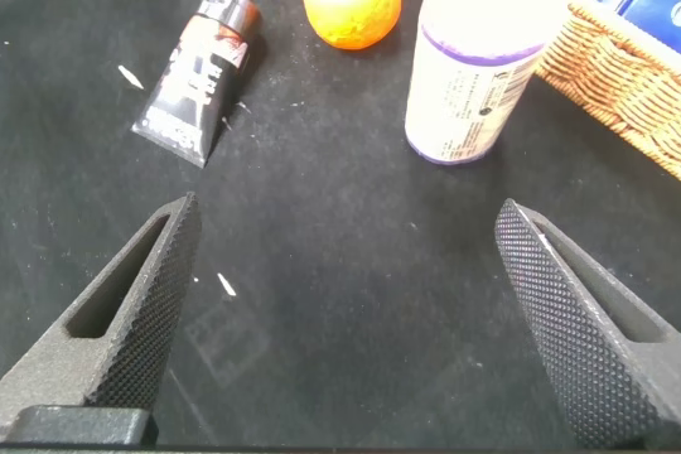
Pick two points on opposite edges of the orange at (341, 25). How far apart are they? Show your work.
Physical size ~ 6.1 cm
Edge pixels: (312, 25), (394, 25)
Size in pixels = 394 - 312 = 82 px
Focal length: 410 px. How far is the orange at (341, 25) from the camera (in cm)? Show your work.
Distance = focal length * physical size / size in pixels = 410 * 6.1 / 82 = 30.5 cm
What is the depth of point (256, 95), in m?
0.329
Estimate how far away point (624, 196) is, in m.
0.261
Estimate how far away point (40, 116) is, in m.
0.358
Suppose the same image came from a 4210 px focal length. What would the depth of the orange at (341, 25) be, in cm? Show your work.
Distance = focal length * physical size / size in pixels = 4210 * 6.1 / 82 = 313.2 cm
